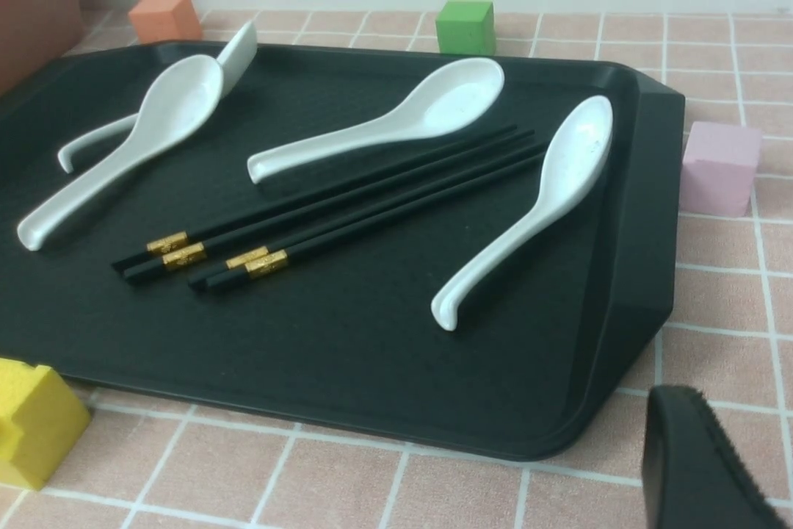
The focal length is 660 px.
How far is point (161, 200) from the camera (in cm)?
40.6
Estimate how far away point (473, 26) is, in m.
0.498
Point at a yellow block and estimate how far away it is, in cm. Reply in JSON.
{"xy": [34, 427], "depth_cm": 26.8}
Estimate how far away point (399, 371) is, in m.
0.296
